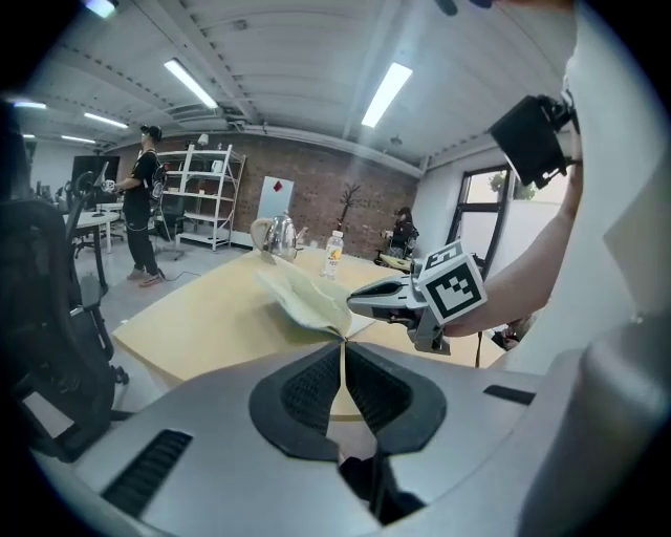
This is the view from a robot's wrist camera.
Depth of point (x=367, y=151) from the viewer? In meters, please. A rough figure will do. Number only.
2.7
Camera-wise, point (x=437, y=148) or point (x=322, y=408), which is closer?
point (x=322, y=408)
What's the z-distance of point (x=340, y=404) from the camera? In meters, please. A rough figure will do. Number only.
0.2
